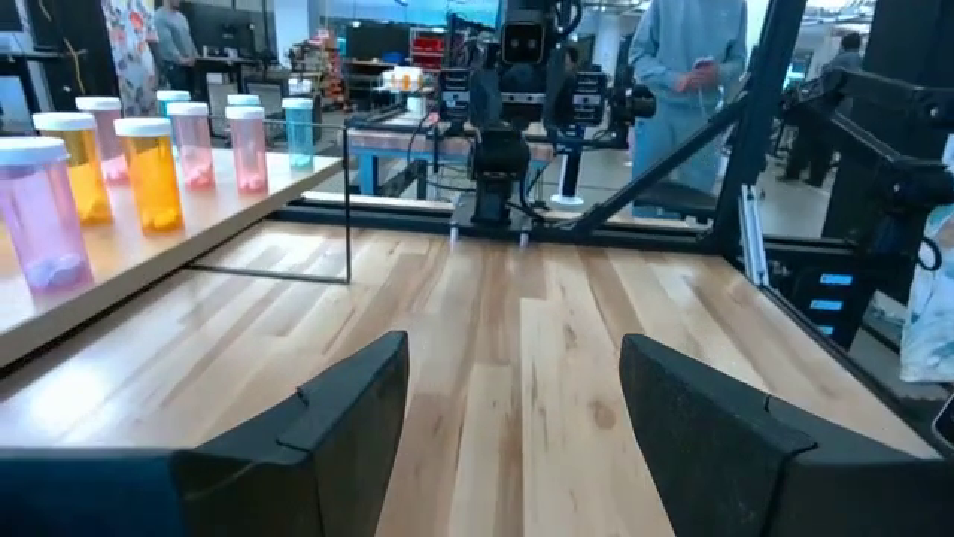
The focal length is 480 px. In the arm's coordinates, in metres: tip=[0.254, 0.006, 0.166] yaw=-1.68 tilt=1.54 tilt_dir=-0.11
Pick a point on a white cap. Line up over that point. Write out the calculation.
White cap: pixel (137, 127)
Going straight down, the gripper lands: below the image
Error right in the image ≈ -0.198 m
Error up in the image ≈ 0.176 m
Image right, in the arm's axes = (cos(yaw), sin(yaw)) = (cos(-1.68), sin(-1.68)) = (-0.109, -0.994)
Image up, in the arm's axes = (-sin(yaw), cos(yaw)) = (0.994, -0.109)
Move = error right * image right + error up * image up = -0.198 * (-0.109, -0.994) + 0.176 * (0.994, -0.109) = (0.197, 0.178) m
New position = tip + move = (0.254, 0.006) + (0.197, 0.178) = (0.451, 0.184) m
Length of the move = sqrt(0.197^2 + 0.178^2) = 0.266 m
Lined up before the move (within 0.02 m)? 0.266 >= 0.02, so no
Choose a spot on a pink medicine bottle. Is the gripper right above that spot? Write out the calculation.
Pink medicine bottle: pixel (187, 112)
Going straight down, the gripper lands: below the image
Error right in the image ≈ -0.229 m
Error up in the image ≈ 0.277 m
Image right, in the arm's axes = (cos(yaw), sin(yaw)) = (cos(-1.68), sin(-1.68)) = (-0.109, -0.994)
Image up, in the arm's axes = (-sin(yaw), cos(yaw)) = (0.994, -0.109)
Move = error right * image right + error up * image up = -0.229 * (-0.109, -0.994) + 0.277 * (0.994, -0.109) = (0.300, 0.197) m
New position = tip + move = (0.254, 0.006) + (0.300, 0.197) = (0.554, 0.203) m
Length of the move = sqrt(0.300^2 + 0.197^2) = 0.359 m
Lined up (within 0.02 m)? 0.359 >= 0.02, so no
